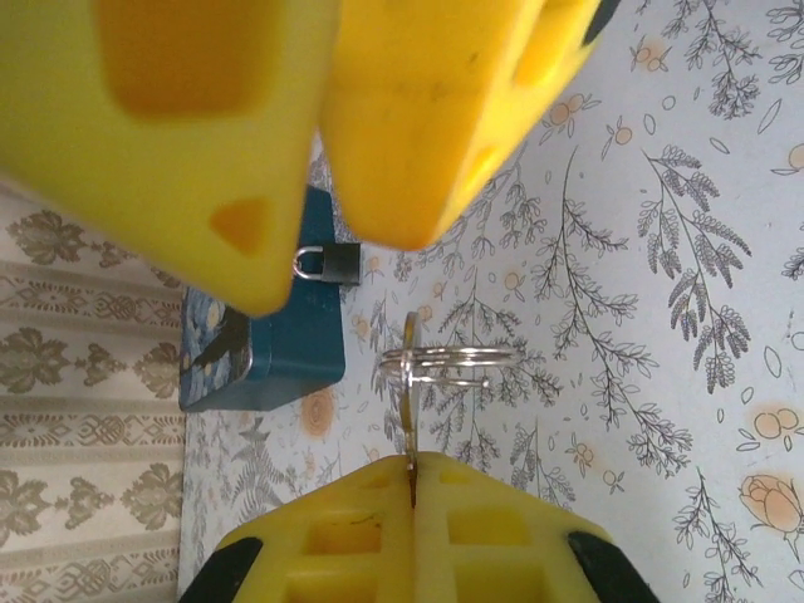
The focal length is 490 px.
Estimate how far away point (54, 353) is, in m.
0.514
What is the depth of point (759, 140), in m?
0.192
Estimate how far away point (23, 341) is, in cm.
49.9
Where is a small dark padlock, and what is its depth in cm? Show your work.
Pixel: (339, 256)
Edges: (327, 244), (327, 282)
Apparent size = 282 − 244 = 38 px
True size ≈ 2.8 cm
Depth = focal length × true size ÷ apparent size = 490 × 2.8 ÷ 38 = 36.1 cm
